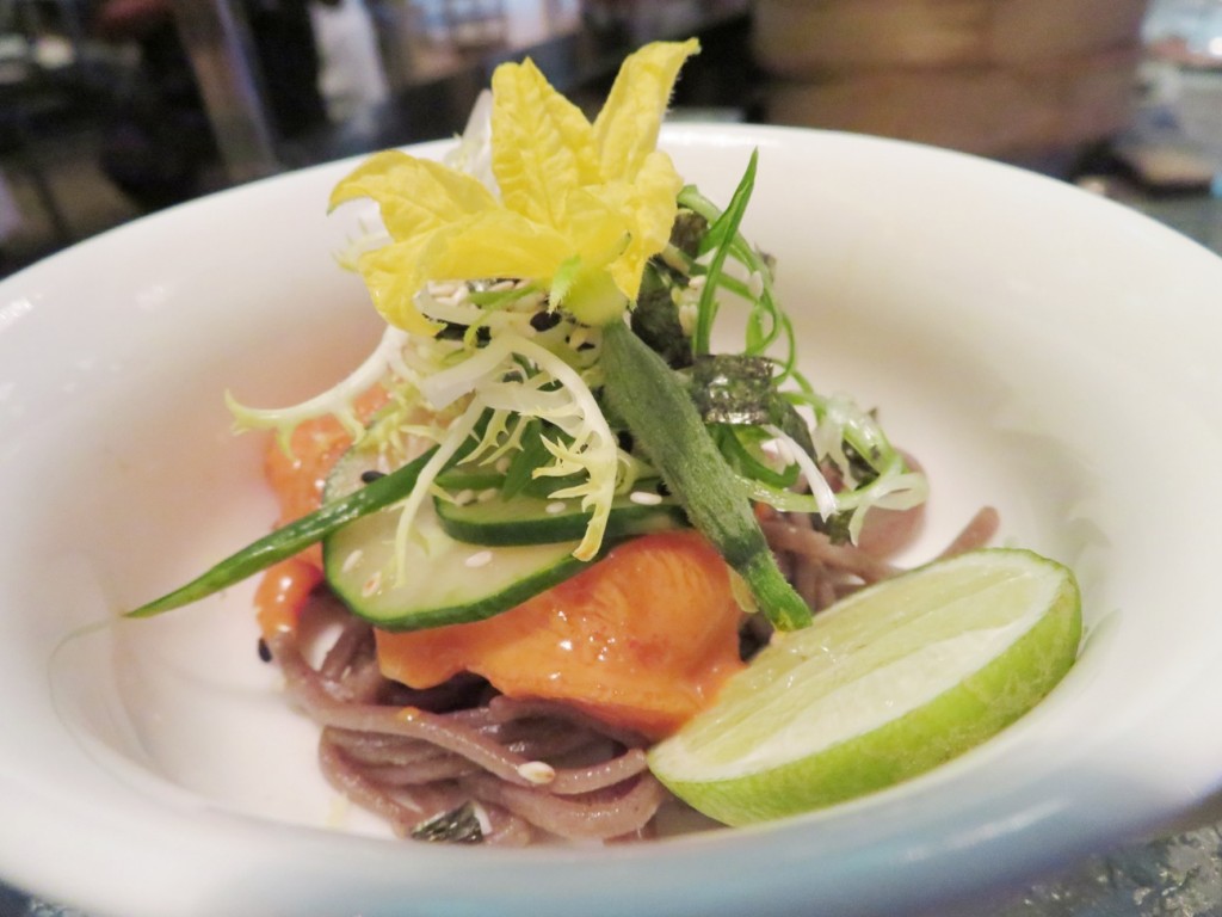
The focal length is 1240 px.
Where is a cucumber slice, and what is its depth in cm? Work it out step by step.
Pixel: (427, 564)
Edge pixels: (322, 542), (569, 576)
Size in pixels = sqrt((569 - 322)^2 + (576 - 542)^2) = 249 px
Real size ≈ 3.4 cm
Distance from the camera = focal length * real size / size in pixels = 1240 * 3.4 / 249 = 16.9 cm
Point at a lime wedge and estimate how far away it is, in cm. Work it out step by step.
Pixel: (880, 689)
Edge pixels: (671, 787), (1074, 590)
Size in pixels = sqrt((1074 - 671)^2 + (787 - 590)^2) = 449 px
Real size ≈ 5.3 cm
Distance from the camera = focal length * real size / size in pixels = 1240 * 5.3 / 449 = 14.6 cm
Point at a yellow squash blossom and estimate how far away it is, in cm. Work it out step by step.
Pixel: (541, 204)
Edge pixels: (360, 270), (698, 47)
Size in pixels = sqrt((698 - 360)^2 + (270 - 47)^2) = 405 px
Real size ≈ 5.2 cm
Distance from the camera = focal length * real size / size in pixels = 1240 * 5.2 / 405 = 15.9 cm
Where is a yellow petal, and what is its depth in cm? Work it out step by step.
Pixel: (538, 143)
Edge pixels: (519, 63), (556, 225)
Size in pixels = sqrt((556 - 519)^2 + (225 - 63)^2) = 166 px
Real size ≈ 2.2 cm
Distance from the camera = focal length * real size / size in pixels = 1240 * 2.2 / 166 = 16.4 cm
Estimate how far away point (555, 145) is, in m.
0.163
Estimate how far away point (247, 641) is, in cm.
20.3
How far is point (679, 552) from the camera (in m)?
0.170
